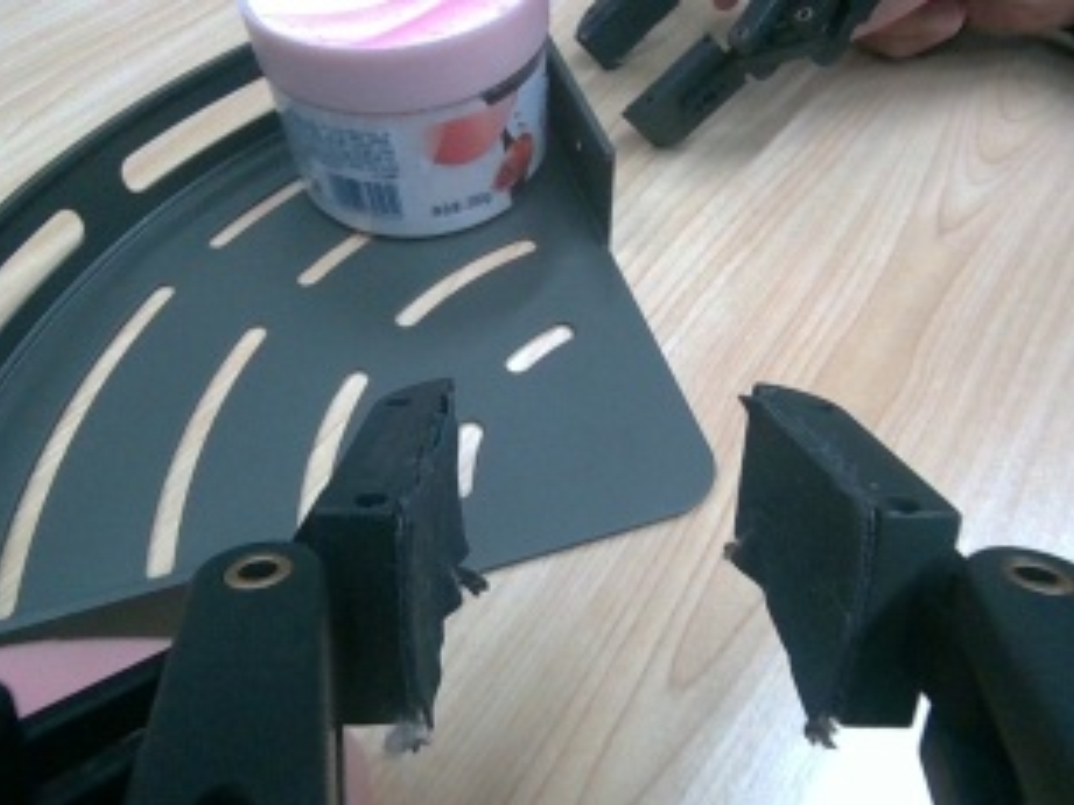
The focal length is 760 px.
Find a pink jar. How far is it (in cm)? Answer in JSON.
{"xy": [404, 78], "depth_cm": 21.2}
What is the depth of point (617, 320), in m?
0.241
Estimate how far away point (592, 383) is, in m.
0.229
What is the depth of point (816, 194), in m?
0.274
